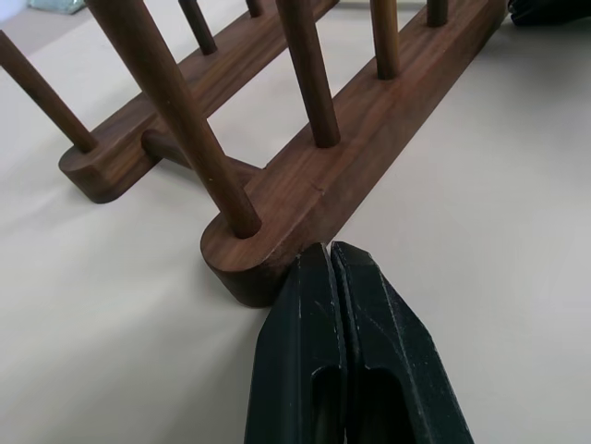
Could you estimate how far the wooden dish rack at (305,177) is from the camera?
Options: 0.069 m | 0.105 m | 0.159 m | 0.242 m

0.105 m

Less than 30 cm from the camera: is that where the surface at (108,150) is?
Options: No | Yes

Yes

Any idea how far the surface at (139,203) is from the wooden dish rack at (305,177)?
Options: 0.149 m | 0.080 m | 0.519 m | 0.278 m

0.080 m

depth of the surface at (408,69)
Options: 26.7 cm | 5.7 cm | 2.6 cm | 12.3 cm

12.3 cm

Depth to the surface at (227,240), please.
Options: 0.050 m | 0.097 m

0.097 m

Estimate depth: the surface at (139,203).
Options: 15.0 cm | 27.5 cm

15.0 cm

